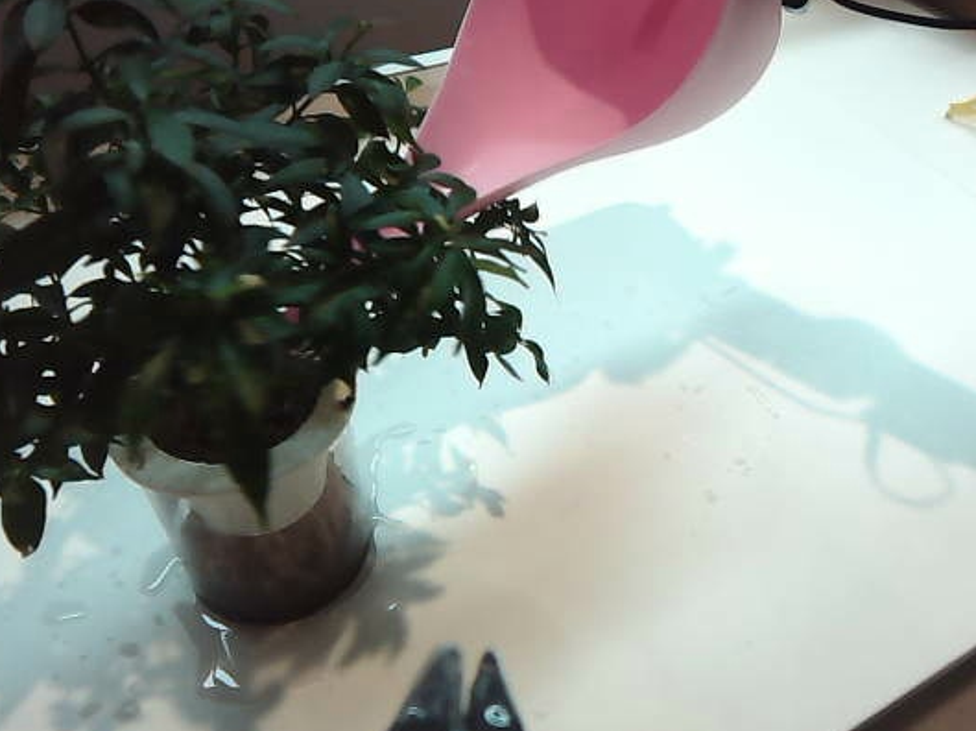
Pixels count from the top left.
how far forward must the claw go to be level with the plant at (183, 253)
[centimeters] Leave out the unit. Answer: 15.2
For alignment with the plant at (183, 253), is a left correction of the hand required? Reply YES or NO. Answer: YES.
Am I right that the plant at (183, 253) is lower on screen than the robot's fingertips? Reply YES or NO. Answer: NO.
